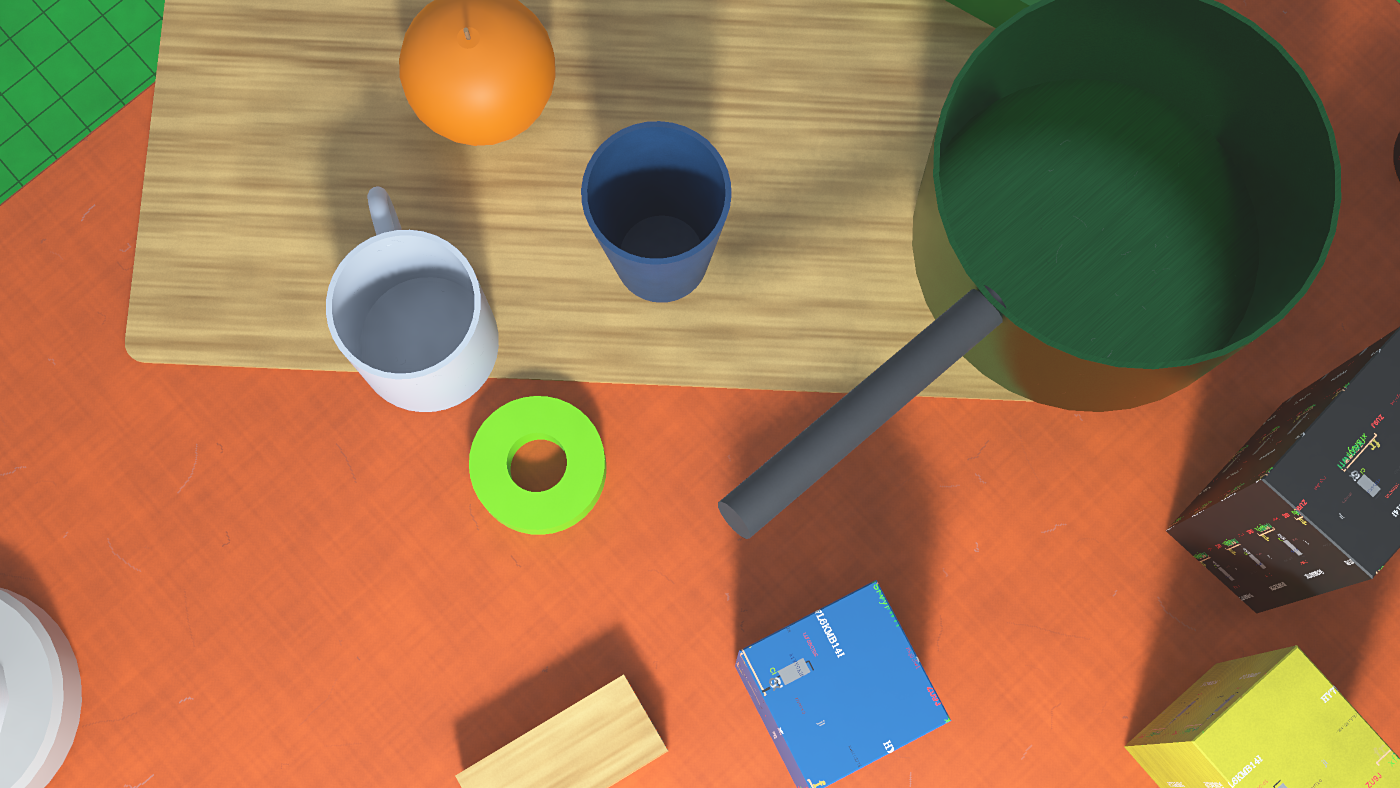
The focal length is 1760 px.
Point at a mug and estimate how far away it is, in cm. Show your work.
Position in the image: (411, 315)
Endpoints: (343, 260), (486, 378)
Size in pixels = sqrt((486 - 343)^2 + (378 - 260)^2) = 185 px
Physical size ≈ 10.0 cm
Depth = focal length * physical size / size in pixels = 1760 * 10.0 / 185 = 95.1 cm
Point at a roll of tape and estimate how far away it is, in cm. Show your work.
Position in the image: (522, 430)
Endpoints: (507, 403), (568, 526)
Size in pixels = sqrt((568 - 507)^2 + (526 - 403)^2) = 137 px
Physical size ≈ 7.4 cm
Depth = focal length * physical size / size in pixels = 1760 * 7.4 / 137 = 95.1 cm
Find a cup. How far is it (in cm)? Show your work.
Position in the image: (657, 206)
Endpoints: (622, 281), (681, 126)
Size in pixels = sqrt((681 - 622)^2 + (281 - 126)^2) = 166 px
Physical size ≈ 8.7 cm
Depth = focal length * physical size / size in pixels = 1760 * 8.7 / 166 = 92.2 cm
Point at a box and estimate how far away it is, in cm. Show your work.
Position in the image: (840, 688)
Endpoints: (766, 727), (913, 651)
Size in pixels = sqrt((913 - 766)^2 + (727 - 651)^2) = 165 px
Physical size ≈ 7.7 cm
Depth = focal length * physical size / size in pixels = 1760 * 7.7 / 165 = 82.1 cm
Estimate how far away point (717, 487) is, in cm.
94.9
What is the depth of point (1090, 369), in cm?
85.8
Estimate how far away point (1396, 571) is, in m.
0.938
